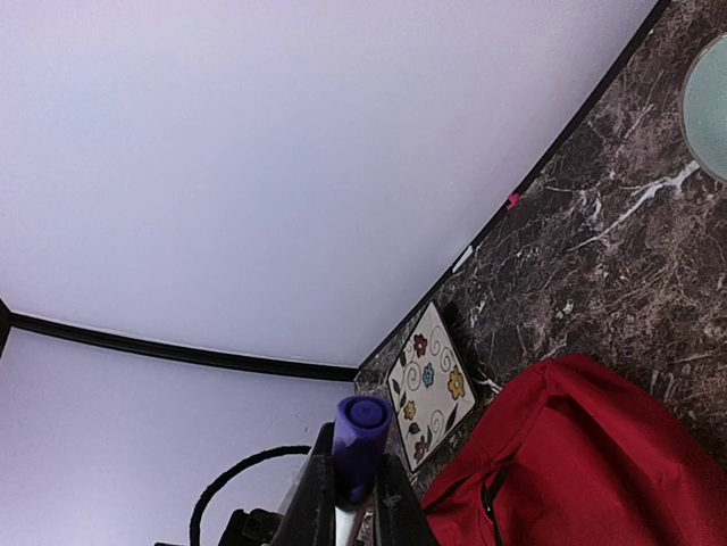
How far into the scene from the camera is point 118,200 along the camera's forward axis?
495 millimetres

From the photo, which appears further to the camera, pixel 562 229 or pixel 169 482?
pixel 169 482

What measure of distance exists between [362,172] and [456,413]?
13.69 inches

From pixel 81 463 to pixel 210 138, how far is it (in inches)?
30.10

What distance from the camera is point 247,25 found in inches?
12.61

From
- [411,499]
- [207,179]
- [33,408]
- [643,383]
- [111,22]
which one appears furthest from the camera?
[33,408]

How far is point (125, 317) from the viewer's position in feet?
2.535

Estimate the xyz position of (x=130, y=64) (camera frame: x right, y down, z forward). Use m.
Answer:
(-0.244, -0.229, 0.335)

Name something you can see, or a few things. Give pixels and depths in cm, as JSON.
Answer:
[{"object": "floral tile", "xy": [429, 387], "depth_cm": 58.9}]

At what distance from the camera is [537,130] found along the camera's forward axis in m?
0.419

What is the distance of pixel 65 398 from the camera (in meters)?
0.716

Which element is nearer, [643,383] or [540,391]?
[643,383]

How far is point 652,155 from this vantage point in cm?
27.4

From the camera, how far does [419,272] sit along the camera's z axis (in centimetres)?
66.1

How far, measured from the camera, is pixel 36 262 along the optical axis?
595 millimetres

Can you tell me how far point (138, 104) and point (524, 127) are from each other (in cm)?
46.1

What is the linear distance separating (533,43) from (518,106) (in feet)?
0.264

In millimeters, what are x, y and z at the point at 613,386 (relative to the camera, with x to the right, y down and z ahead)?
(214, 92, 261)
